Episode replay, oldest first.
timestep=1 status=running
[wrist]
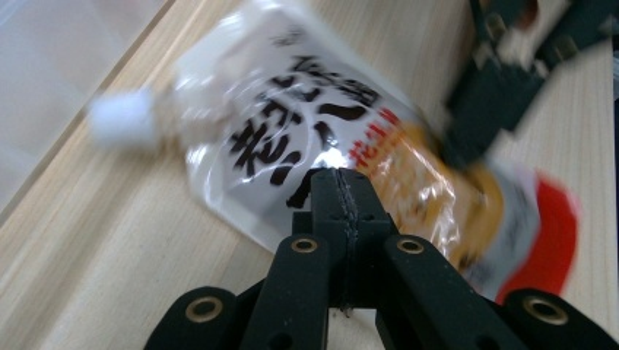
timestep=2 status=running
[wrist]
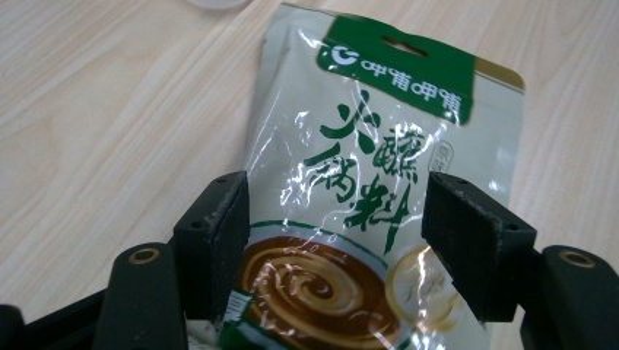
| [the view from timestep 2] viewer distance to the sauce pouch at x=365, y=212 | 103mm |
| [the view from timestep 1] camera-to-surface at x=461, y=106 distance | 104mm |
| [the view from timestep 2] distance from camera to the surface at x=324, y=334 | 106mm |
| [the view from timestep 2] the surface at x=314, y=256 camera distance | 97mm |
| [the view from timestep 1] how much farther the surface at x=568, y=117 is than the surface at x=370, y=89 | 51mm |
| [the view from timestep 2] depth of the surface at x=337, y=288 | 95mm |
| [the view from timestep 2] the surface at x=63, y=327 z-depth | 57mm |
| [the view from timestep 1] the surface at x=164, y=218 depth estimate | 111mm |
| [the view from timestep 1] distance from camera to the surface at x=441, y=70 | 154mm |
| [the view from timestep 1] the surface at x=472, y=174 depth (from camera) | 111mm |
